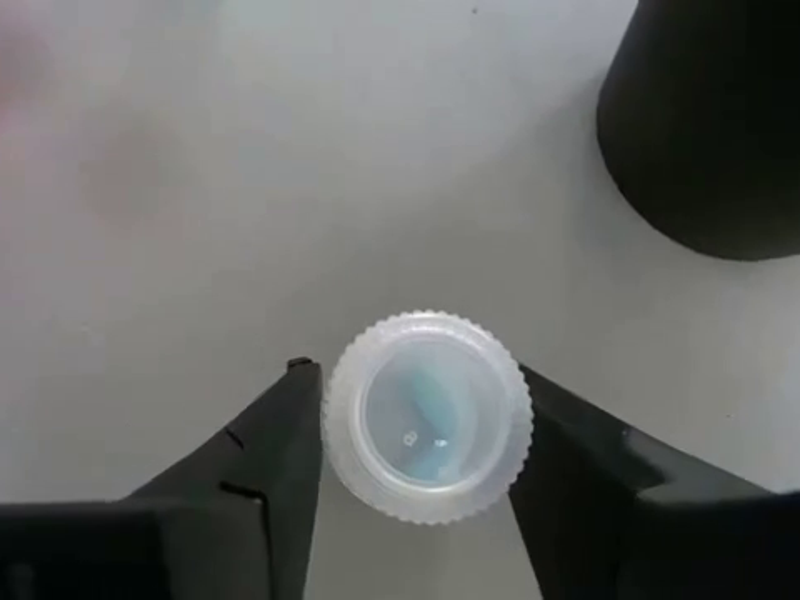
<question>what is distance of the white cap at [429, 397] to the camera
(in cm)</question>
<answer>8.6 centimeters</answer>
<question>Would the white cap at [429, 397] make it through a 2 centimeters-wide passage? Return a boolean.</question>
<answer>False</answer>
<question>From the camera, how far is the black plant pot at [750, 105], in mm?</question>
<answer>103 millimeters</answer>
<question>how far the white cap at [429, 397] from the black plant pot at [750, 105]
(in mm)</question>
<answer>84 millimeters</answer>
